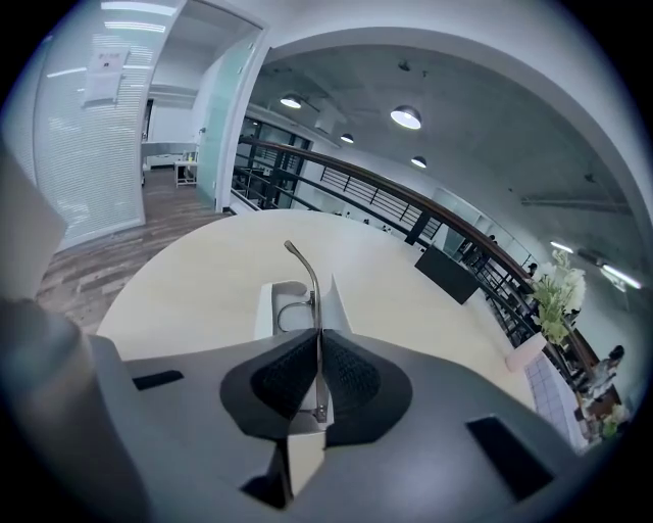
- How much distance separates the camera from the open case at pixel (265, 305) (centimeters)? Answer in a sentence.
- Relative to the camera, the open case at pixel (265, 305) sits at a depth of 16.3 cm.
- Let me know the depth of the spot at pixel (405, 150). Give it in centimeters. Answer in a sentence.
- The camera sees the spot at pixel (405, 150) at a depth of 444.1 cm.
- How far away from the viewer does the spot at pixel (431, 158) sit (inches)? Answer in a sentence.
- The spot at pixel (431, 158) has a depth from the camera of 160.7 in.
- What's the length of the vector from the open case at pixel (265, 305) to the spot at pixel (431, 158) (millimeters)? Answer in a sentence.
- The direct distance between the open case at pixel (265, 305) and the spot at pixel (431, 158) works out to 6344 mm.
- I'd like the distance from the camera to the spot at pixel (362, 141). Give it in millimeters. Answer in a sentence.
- The estimated depth of the spot at pixel (362, 141) from the camera is 5081 mm.
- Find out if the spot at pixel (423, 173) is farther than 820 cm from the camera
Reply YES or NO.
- NO
